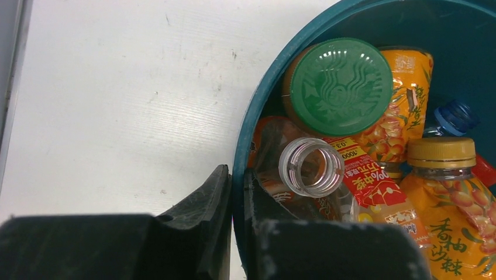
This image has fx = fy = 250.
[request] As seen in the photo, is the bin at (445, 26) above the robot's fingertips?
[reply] yes
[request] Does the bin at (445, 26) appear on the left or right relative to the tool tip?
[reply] right
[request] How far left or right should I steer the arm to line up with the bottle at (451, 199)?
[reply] 14.6 centimetres right
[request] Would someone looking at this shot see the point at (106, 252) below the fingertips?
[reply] yes
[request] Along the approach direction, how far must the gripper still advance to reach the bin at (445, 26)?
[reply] ~9.5 centimetres
